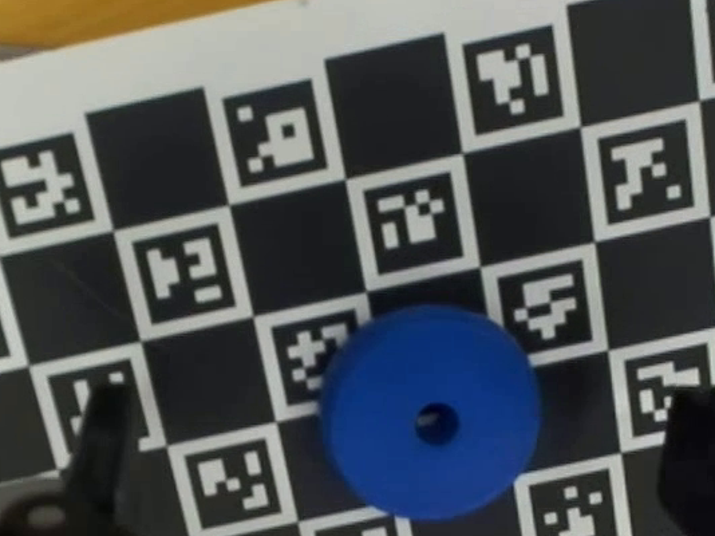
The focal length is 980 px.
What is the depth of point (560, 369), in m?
0.174
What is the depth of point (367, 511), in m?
0.179
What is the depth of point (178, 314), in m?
0.169
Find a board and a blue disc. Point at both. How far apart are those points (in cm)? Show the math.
Board: at (671, 134), depth ≈ 16.4 cm
Blue disc: at (433, 413), depth ≈ 17.1 cm
Offset across the image ≈ 6.1 cm
Depth offset = 17.1 - 16.4 = 0.7 cm
Total distance = sqrt(offset across the image^2 + depth offset^2) = sqrt(6.1^2 + 0.7^2) = 6.1 cm
